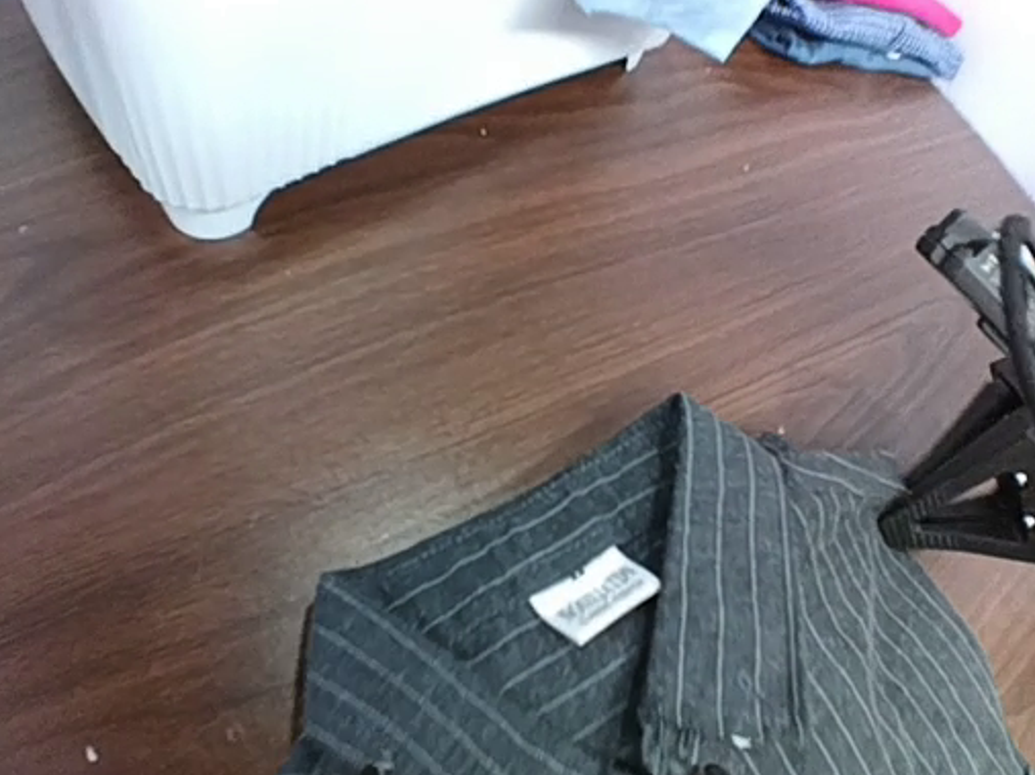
- I'm curious how wide the white tag is.
- ~0.7 inches.
- How far away does the white tag sit from the point where this was shot?
- ~7.8 inches.
